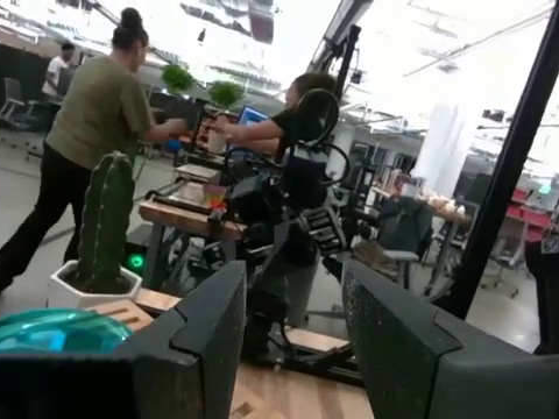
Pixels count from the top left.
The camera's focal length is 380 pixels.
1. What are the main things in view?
People, a potted cactus, a shiny teal object, robotic equipment, tables, chairs and gripper fingers.
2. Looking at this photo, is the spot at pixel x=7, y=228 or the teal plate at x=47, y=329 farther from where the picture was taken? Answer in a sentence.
The farther one is the spot at pixel x=7, y=228.
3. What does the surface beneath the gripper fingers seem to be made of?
Light-coloured wood.
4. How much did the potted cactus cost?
The photo doesn't show what the cactus cost, so I can't tell.
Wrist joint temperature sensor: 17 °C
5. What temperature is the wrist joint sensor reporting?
The wrist joint sensor is reporting 17 °C.
